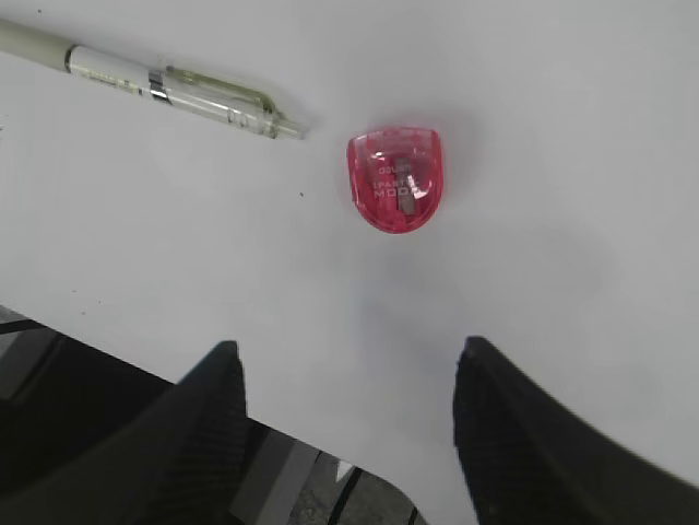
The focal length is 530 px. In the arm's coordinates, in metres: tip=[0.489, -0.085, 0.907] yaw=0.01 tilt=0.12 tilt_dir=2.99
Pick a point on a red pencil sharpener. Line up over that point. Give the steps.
Red pencil sharpener: at (397, 179)
Where the gripper would land: (370, 207)
Gap right in the picture ≈ 0.010 m
Gap up in the picture ≈ 0.011 m
Picture right, in the arm's axes = (cos(yaw), sin(yaw)) = (cos(0.01), sin(0.01)) = (1.000, 0.010)
Picture up, in the arm's axes = (-sin(yaw), cos(yaw)) = (-0.010, 1.000)
Move = gap right × picture right + gap up × picture up = 0.010 × (1.000, 0.010) + 0.011 × (-0.010, 1.000) = (0.010, 0.011) m
New position = tip + move = (0.489, -0.085) + (0.010, 0.011) = (0.499, -0.074) m
Distance to move = √(0.010² + 0.011²) = 0.015 m
Lined up before the move (within 0.02 m)? 0.015 < 0.02, so yes
